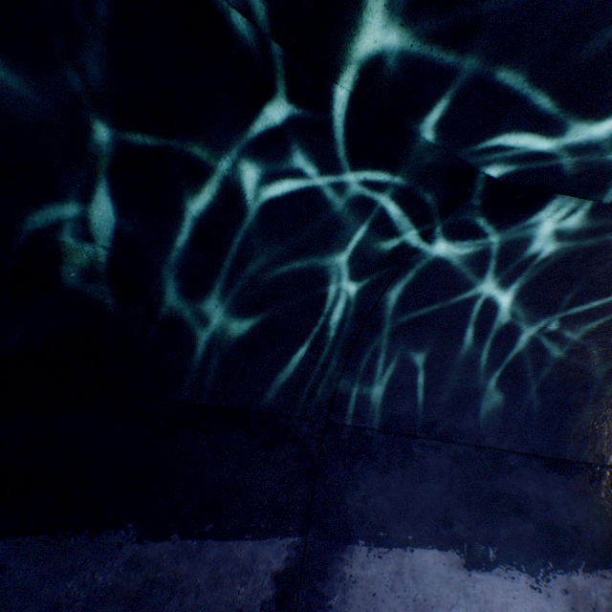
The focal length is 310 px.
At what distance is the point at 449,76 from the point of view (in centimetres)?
125

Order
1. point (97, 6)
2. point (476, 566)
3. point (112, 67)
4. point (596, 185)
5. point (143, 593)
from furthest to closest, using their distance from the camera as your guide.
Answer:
point (476, 566) → point (143, 593) → point (596, 185) → point (112, 67) → point (97, 6)

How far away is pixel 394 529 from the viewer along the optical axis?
2.76 meters

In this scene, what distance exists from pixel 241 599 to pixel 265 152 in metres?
3.21

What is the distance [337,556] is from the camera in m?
2.64

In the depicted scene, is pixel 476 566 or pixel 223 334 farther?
pixel 476 566

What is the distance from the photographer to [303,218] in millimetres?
2043

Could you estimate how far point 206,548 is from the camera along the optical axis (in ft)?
7.64

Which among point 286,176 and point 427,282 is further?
point 427,282

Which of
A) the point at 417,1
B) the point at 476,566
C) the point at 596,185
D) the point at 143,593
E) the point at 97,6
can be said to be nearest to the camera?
the point at 417,1

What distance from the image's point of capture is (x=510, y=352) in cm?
281

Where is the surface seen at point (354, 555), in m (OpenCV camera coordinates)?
(0.42, 2.17, 2.67)

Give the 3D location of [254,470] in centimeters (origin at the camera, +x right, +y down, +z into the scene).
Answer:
(-43, 138, 255)

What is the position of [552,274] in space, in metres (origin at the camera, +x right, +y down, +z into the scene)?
(1.91, -0.24, 2.38)

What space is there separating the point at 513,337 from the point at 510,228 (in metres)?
1.12

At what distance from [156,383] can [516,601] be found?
12.0ft

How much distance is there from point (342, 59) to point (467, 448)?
326cm

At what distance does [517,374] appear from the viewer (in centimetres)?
289

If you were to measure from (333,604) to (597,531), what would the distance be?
103 inches

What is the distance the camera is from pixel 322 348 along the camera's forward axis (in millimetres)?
2664

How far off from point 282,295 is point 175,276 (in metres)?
0.77

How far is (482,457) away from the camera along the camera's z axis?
9.74 feet

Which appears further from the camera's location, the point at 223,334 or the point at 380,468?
the point at 380,468
